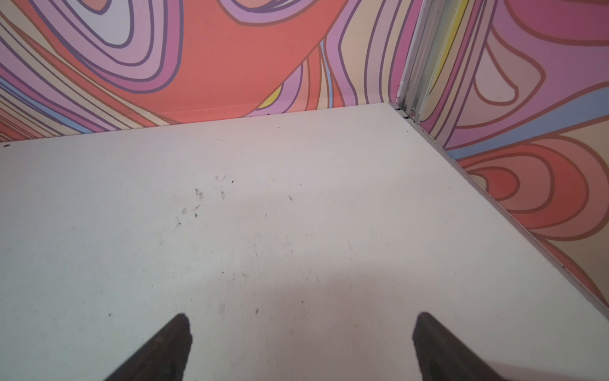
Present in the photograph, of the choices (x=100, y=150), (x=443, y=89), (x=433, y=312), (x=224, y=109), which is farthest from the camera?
(x=224, y=109)

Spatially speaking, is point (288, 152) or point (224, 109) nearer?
point (288, 152)

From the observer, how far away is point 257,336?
16.5 cm

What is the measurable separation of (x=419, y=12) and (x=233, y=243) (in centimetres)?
42.3

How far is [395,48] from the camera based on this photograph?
16.19 inches

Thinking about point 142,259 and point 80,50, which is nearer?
point 142,259

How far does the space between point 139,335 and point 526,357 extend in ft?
0.86

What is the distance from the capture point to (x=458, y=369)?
0.07 meters

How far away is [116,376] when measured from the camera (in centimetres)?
6.5

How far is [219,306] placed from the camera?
178 mm

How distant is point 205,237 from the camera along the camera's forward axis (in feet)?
0.73

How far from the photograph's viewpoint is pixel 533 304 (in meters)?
0.19

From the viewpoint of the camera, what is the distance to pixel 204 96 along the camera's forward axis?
0.39 meters

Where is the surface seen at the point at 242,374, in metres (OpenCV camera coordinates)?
(-0.039, 0.109, 0.149)

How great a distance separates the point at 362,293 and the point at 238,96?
35.0 centimetres

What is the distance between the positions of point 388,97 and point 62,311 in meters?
0.51

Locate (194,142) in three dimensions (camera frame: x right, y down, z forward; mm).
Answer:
(-157, -64, 338)

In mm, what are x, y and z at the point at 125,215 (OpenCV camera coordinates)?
(-181, 23, 239)

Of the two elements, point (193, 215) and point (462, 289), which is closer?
point (462, 289)

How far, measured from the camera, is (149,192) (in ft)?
0.86

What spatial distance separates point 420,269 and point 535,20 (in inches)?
10.38

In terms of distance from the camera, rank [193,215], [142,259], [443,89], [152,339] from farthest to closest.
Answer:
1. [443,89]
2. [193,215]
3. [142,259]
4. [152,339]

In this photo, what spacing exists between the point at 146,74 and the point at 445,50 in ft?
1.48
